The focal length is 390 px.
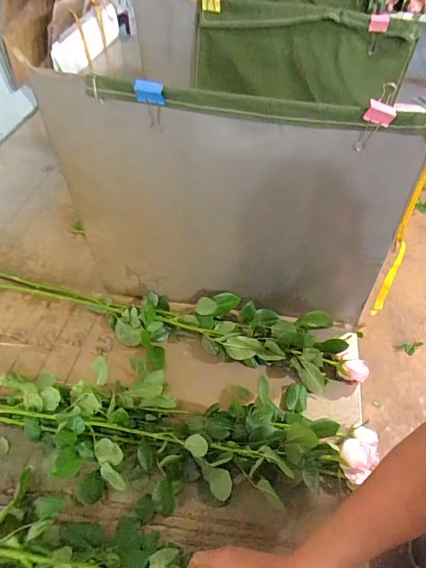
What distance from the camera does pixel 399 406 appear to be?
1423 millimetres

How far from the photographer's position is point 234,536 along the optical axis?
497mm

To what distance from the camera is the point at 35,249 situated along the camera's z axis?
923 mm

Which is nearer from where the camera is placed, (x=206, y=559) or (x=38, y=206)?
(x=206, y=559)

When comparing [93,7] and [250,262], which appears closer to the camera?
[250,262]

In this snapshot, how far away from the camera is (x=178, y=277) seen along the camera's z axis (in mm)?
750

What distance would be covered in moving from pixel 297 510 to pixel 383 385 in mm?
1107

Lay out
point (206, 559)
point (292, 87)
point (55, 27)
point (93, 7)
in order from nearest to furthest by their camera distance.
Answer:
point (206, 559) < point (292, 87) < point (55, 27) < point (93, 7)

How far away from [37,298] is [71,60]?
1.08m

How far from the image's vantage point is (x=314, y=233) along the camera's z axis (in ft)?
2.11

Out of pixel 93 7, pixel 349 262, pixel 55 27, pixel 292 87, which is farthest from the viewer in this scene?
pixel 93 7

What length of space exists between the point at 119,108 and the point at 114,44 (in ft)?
4.85

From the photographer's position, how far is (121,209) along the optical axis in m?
0.67

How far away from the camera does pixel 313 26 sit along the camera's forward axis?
2.453 ft

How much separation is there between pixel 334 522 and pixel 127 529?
291 millimetres

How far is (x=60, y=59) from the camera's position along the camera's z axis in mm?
1517

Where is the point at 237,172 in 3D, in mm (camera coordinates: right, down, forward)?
(38, -153, 581)

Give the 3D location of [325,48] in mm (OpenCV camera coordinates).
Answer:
(211, -426, 766)

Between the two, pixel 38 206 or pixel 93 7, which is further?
pixel 93 7

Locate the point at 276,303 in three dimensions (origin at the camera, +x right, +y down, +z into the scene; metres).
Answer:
(0.125, 0.041, 0.752)

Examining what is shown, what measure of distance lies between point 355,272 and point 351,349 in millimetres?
136

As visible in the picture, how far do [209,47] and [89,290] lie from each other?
52.9cm

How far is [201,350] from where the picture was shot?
2.353ft
